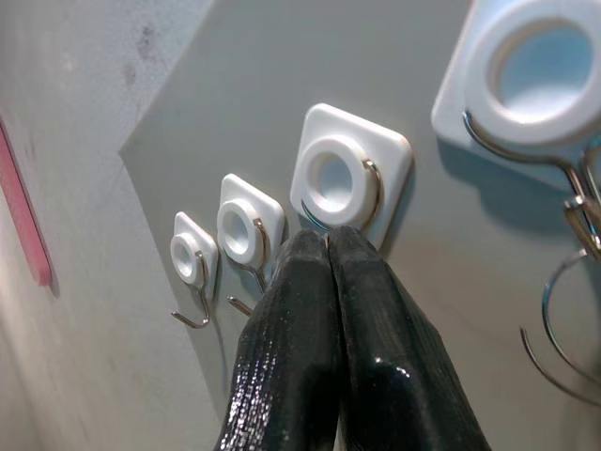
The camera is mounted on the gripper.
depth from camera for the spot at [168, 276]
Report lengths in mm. 261 millimeters
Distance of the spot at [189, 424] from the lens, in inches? 12 inches
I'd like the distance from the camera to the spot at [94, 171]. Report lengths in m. 0.32 meters
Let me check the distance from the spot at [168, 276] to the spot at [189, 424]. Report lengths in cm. 13 centimeters
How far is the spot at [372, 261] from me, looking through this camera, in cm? 8 centimeters
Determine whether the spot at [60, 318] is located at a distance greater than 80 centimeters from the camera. nope
